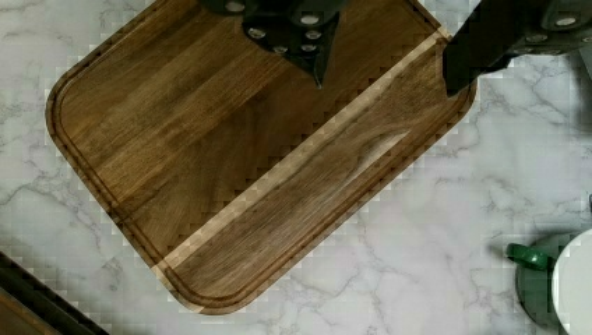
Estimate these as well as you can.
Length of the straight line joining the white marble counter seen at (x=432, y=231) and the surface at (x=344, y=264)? Going straight from the white marble counter seen at (x=432, y=231) to the surface at (x=344, y=264) covers 9.8 centimetres.
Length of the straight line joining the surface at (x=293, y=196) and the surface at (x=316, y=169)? Going straight from the surface at (x=293, y=196) to the surface at (x=316, y=169) covers 3.6 centimetres.
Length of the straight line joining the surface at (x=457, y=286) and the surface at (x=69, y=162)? Going straight from the surface at (x=457, y=286) to the surface at (x=69, y=162) covers 41.8 centimetres.
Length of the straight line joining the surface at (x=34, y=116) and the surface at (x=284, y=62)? Going straight from the surface at (x=34, y=116) to the surface at (x=284, y=62) covers 27.6 centimetres.
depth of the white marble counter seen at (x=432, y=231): The distance between the camera and the white marble counter seen at (x=432, y=231) comes out to 44.8 centimetres.
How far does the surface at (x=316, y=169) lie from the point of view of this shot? The scene depth at the surface at (x=316, y=169) is 44.3 centimetres.
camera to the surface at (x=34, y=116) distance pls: The distance between the camera and the surface at (x=34, y=116) comes out to 46.5 centimetres.
